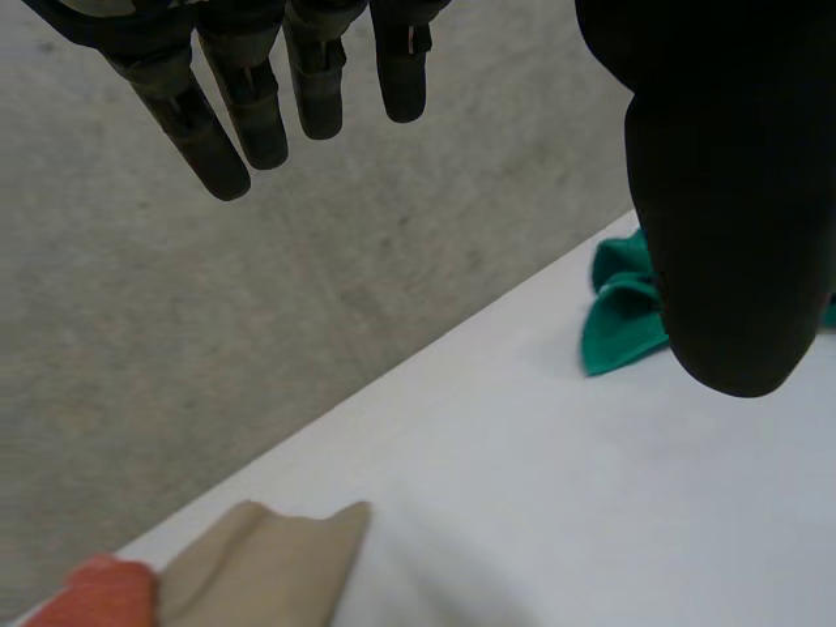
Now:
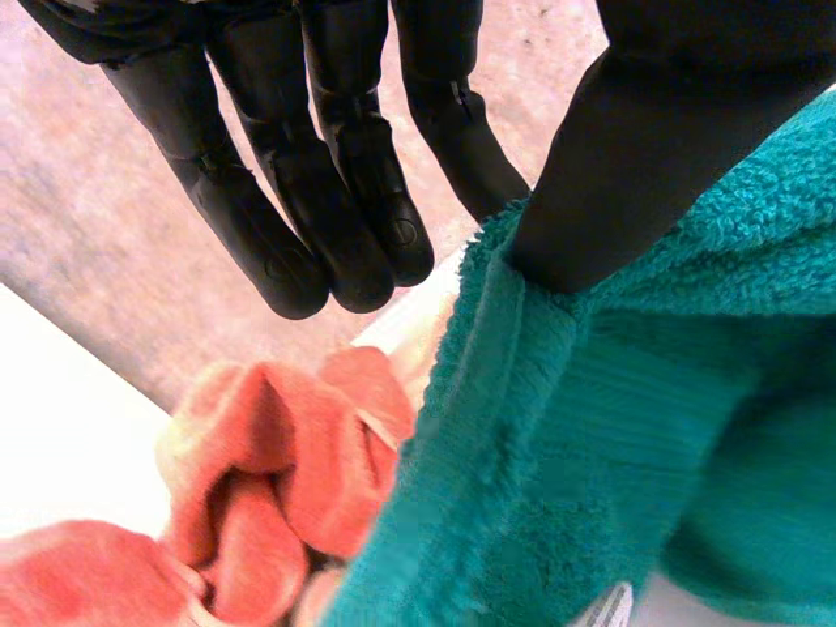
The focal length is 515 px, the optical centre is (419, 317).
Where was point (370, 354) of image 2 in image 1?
[130, 578]
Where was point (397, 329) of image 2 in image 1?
[197, 527]
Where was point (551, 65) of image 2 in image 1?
[406, 267]
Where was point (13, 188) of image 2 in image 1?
out of view
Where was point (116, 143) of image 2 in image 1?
out of view
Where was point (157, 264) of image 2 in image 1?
out of view
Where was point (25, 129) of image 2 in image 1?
out of view
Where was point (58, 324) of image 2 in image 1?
out of view
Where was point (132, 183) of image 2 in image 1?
out of view
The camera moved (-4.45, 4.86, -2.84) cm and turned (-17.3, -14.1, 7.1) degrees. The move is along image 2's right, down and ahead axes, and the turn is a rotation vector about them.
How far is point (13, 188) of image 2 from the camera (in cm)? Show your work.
Same point in image 1: out of view, so can't triangulate
Estimated depth ≈ 56.6 cm
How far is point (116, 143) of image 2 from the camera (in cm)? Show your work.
Same point in image 1: out of view, so can't triangulate
Estimated depth ≈ 57.5 cm
